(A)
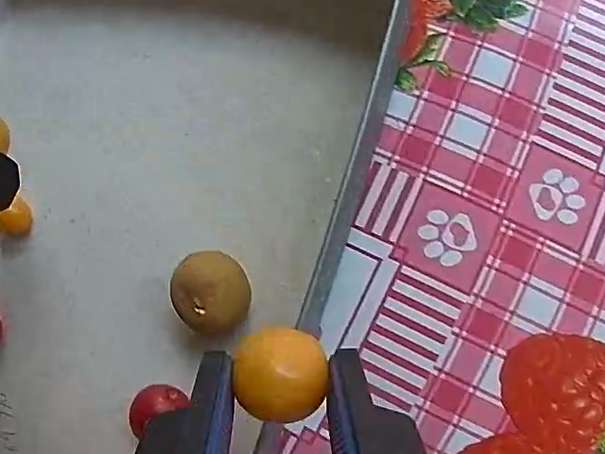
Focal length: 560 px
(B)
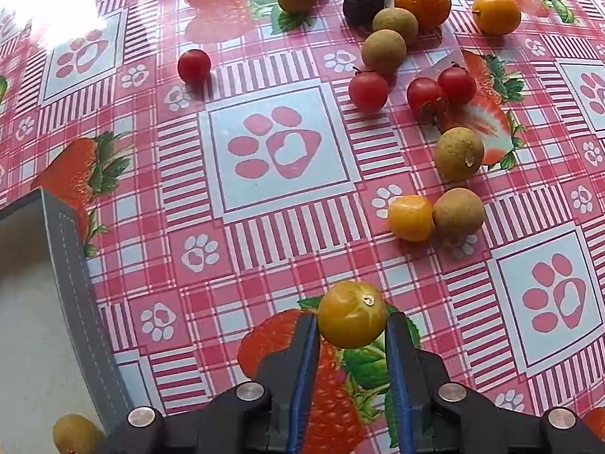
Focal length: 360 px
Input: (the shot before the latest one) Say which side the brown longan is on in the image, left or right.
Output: Left.
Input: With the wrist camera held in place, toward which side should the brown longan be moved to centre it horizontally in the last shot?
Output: Left.
